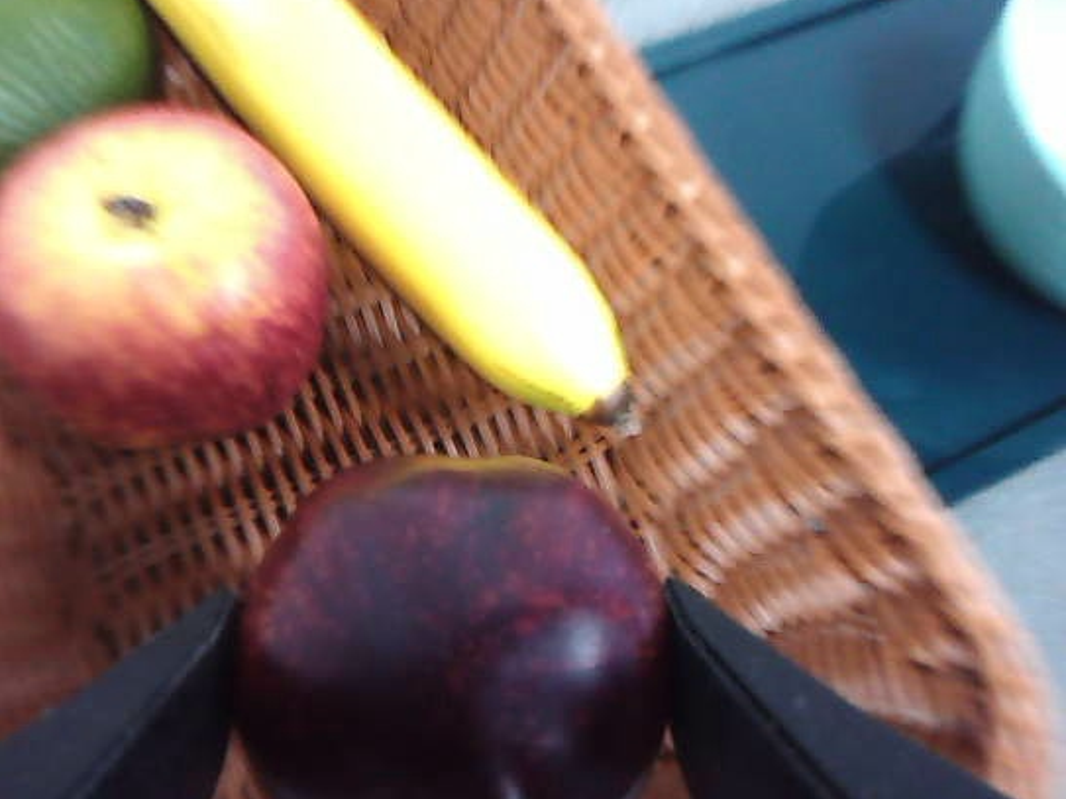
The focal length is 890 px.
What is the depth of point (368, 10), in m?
0.265
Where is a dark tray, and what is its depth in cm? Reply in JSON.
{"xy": [819, 101], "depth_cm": 28.3}
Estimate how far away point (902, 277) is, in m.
0.261
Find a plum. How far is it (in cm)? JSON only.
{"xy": [452, 693], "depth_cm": 9.7}
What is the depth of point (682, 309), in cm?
20.0
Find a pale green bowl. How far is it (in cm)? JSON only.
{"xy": [1015, 99], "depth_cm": 22.7}
